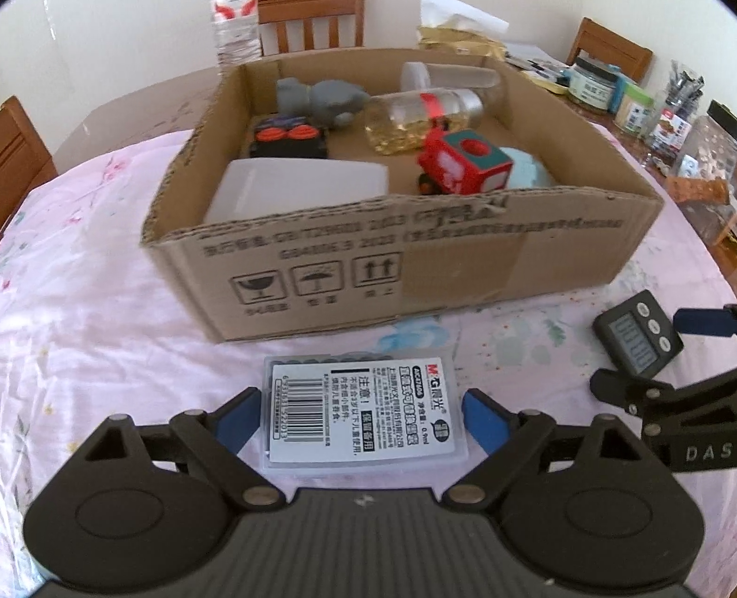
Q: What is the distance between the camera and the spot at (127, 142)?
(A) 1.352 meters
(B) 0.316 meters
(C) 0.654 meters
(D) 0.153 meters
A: B
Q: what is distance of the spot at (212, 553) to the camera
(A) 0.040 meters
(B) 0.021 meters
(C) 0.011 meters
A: A
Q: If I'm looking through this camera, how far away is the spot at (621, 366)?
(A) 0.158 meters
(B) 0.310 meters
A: A
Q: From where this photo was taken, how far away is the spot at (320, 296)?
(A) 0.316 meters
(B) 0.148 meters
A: B
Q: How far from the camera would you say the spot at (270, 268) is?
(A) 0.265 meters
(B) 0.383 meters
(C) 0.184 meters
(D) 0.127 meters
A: D
